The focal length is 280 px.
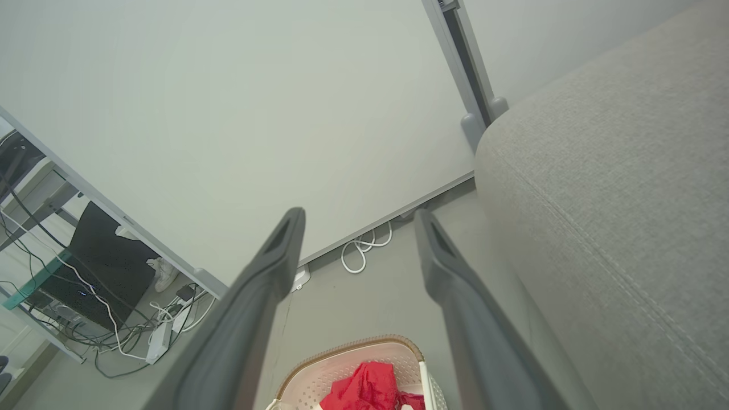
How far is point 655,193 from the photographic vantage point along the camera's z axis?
198mm

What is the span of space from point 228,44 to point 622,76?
2.246ft

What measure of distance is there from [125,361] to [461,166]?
1670 millimetres

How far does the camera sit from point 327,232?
88.1 centimetres

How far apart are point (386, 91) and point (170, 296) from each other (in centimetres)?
164.2

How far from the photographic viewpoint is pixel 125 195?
76.0 centimetres

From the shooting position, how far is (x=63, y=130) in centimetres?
65.4

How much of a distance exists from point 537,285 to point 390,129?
506 mm

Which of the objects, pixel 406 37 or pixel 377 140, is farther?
pixel 377 140

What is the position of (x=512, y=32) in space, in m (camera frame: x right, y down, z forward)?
(0.343, -0.389, 0.614)

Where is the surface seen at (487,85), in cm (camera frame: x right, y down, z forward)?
(30.8, -29.1, 67.5)

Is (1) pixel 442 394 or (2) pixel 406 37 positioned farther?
(2) pixel 406 37

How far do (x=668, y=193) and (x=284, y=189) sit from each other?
74.6cm

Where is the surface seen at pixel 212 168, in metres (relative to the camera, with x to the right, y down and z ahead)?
(-0.401, -0.093, 0.739)

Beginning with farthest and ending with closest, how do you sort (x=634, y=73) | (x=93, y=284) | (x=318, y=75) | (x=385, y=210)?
(x=93, y=284) > (x=385, y=210) > (x=318, y=75) > (x=634, y=73)

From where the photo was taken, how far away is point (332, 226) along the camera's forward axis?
0.869 metres

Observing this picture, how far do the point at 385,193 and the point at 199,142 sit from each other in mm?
512

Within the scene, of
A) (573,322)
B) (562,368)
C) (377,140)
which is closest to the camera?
(573,322)

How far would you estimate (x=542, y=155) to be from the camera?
0.307 m

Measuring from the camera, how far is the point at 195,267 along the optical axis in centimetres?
92.0

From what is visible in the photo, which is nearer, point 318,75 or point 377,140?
point 318,75

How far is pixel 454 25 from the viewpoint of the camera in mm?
603

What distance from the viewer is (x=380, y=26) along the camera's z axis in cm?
59.3
